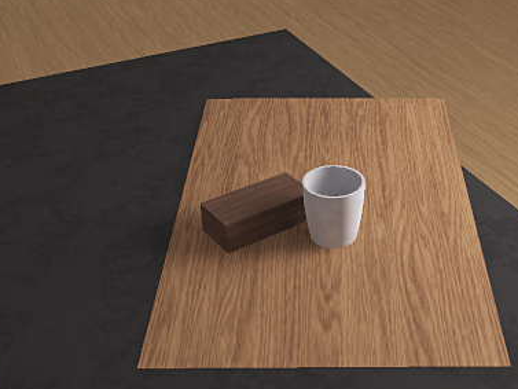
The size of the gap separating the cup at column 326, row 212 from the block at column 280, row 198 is 0.3 in.
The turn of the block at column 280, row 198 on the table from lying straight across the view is 33°.
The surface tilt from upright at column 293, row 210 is 0°.
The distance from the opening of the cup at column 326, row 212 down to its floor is 2.6 in.
